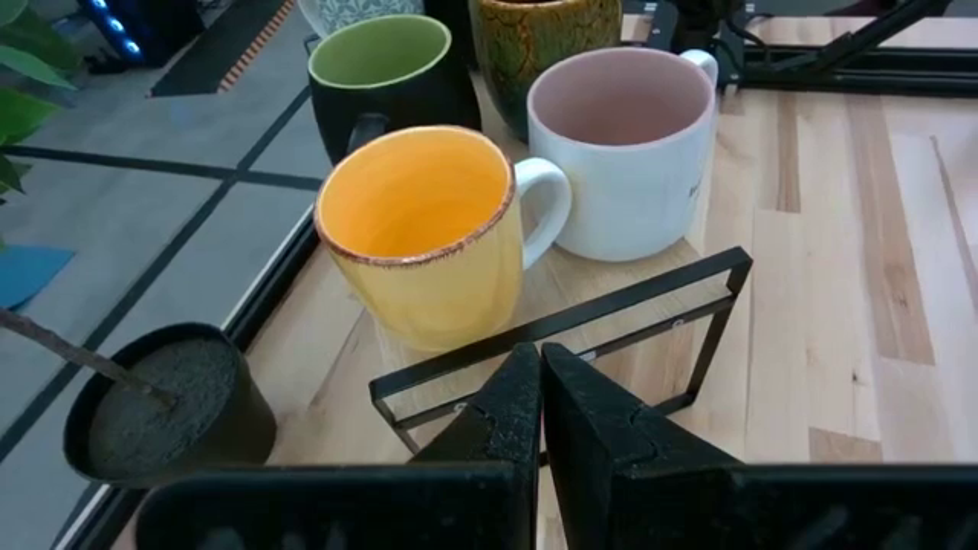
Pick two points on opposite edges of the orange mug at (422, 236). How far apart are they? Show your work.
True size: about 11.0 cm
Endpoints: (401, 131), (446, 352)
Size in pixels = sqrt((446 - 401)^2 + (352 - 131)^2) = 226 px
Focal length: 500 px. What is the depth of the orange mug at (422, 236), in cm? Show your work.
Distance from the camera = focal length * true size / size in pixels = 500 * 11.0 / 226 = 24.3 cm
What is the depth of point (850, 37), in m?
0.59
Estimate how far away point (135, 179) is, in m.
2.46
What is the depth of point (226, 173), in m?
2.40
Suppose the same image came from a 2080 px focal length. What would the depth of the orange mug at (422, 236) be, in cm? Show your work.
Distance from the camera = focal length * true size / size in pixels = 2080 * 11.0 / 226 = 101.2 cm
